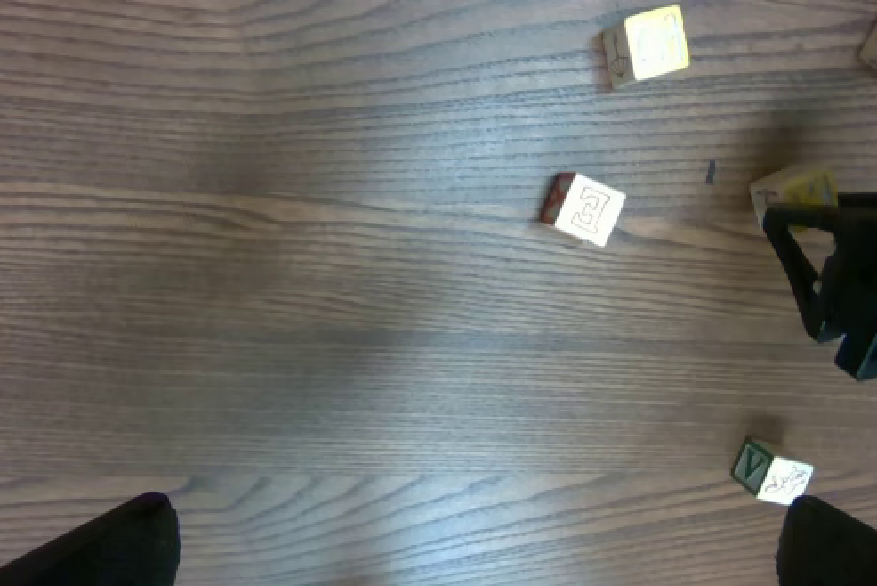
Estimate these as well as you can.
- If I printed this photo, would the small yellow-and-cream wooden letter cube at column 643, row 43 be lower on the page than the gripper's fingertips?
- no
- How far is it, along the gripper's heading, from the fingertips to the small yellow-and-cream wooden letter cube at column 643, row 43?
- 9.6 inches
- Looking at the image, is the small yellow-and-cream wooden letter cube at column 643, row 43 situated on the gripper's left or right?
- right
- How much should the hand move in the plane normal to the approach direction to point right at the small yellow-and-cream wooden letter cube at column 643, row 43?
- 3.4 inches to the right; 2.8 inches up
